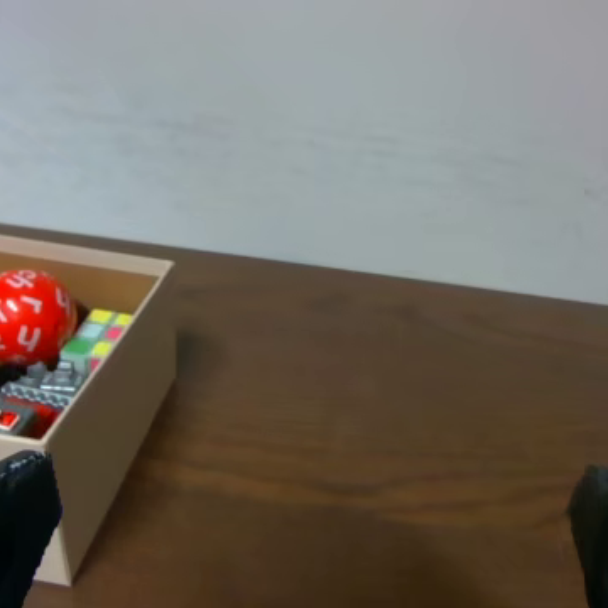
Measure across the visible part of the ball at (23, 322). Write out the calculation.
Real size ≈ 5.9 cm
Opposite edges: (23, 271), (23, 363)
Apparent size = 363 - 271 = 92 px
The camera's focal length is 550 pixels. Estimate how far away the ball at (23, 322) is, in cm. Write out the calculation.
Distance = focal length × real size / apparent size = 550 × 5.9 / 92 = 35.3 cm
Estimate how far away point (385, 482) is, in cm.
37.1
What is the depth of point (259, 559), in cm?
30.9
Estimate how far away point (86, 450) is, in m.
0.279
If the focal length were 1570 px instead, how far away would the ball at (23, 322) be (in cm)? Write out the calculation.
Distance = focal length × real size / apparent size = 1570 × 5.9 / 92 = 100.7 cm
